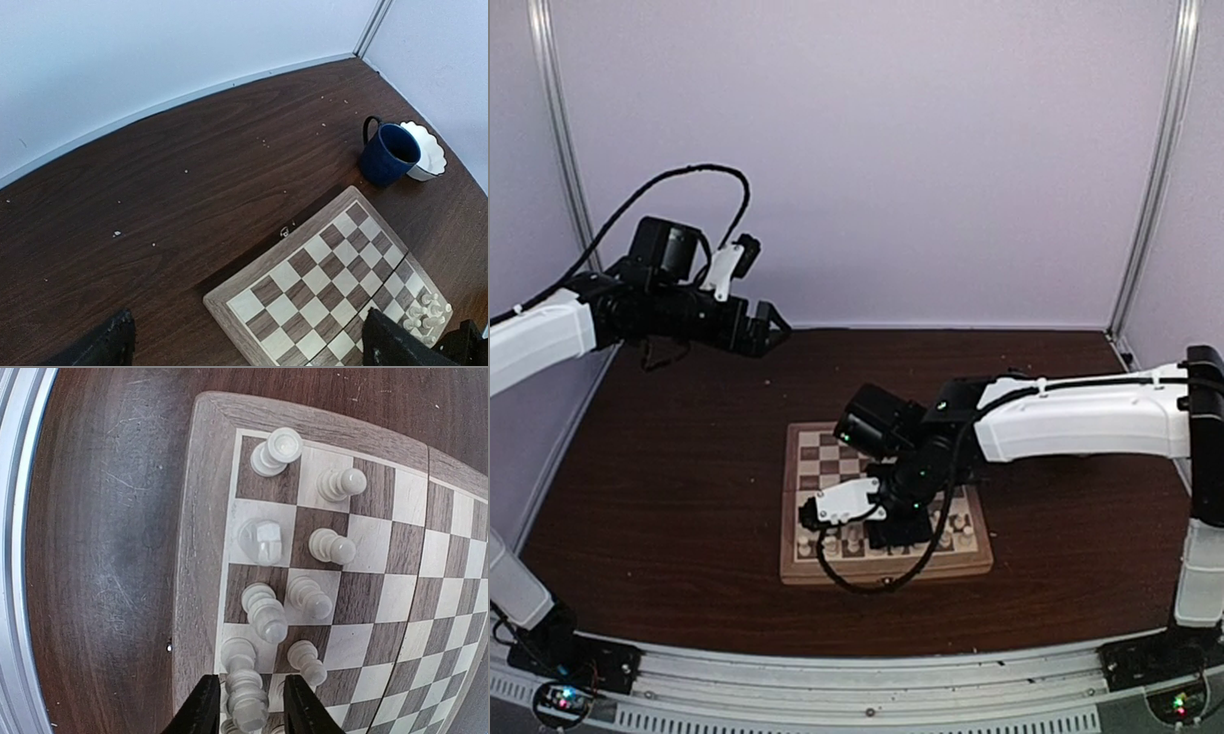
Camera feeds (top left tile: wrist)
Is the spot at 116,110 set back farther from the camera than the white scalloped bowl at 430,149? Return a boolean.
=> false
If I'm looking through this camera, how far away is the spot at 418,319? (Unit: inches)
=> 12.3 in
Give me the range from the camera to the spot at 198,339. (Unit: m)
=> 0.290 m
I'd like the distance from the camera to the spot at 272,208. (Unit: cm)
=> 39.8 cm
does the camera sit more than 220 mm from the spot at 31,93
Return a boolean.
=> true
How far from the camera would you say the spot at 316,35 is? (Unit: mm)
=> 583 mm
